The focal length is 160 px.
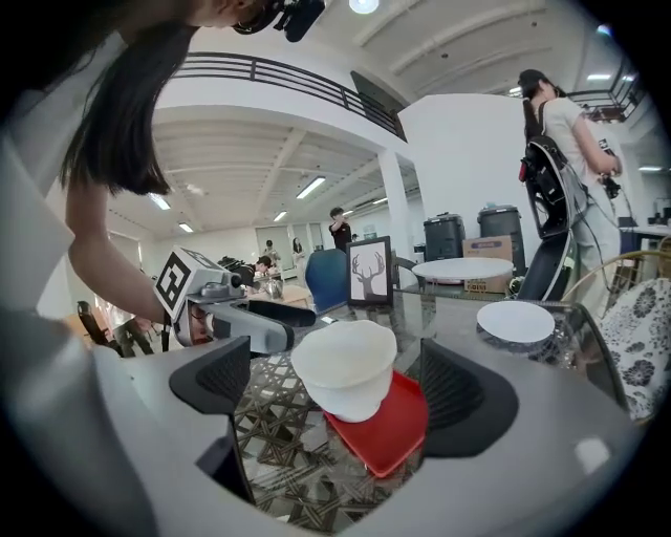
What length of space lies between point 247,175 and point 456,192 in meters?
3.90

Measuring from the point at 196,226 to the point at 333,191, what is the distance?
447.7 cm

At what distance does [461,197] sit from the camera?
212.7 centimetres

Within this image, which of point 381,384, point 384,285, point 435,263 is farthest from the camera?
point 435,263

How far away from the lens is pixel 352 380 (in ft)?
0.36

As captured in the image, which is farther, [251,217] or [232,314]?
[251,217]

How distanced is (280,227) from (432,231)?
484.0 centimetres

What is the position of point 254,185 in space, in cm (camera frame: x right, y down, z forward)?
(-180.2, -180.3, 314.2)

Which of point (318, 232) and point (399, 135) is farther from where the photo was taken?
point (318, 232)

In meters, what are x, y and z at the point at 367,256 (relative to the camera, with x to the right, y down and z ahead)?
(0.103, -0.026, 0.484)

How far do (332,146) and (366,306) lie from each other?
9.695 feet

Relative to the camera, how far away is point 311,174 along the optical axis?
327.5 centimetres

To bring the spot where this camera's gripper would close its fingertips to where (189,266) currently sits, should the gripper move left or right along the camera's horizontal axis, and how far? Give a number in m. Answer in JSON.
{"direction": "left", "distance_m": 0.149}

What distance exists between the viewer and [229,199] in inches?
134.74

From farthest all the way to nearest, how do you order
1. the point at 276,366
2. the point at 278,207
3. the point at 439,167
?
the point at 278,207, the point at 439,167, the point at 276,366

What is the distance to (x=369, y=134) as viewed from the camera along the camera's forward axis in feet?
6.61

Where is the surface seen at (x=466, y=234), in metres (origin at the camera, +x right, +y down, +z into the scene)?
(2.204, -0.510, 2.178)

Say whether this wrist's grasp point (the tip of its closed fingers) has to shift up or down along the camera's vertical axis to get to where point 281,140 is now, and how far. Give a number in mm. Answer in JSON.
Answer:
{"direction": "up", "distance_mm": 1947}

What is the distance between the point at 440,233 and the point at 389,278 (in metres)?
2.22

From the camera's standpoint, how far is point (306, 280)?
1.25 m

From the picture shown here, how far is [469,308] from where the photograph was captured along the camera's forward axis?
0.29 meters

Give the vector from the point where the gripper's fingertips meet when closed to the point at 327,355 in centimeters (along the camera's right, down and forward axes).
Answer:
(0.1, 3.6, 3.8)

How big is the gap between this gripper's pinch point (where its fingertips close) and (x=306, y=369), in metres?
0.05

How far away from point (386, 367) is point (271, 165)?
3.34 m

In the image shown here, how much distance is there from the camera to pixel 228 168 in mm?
2222

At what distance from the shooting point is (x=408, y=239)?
95.22 inches
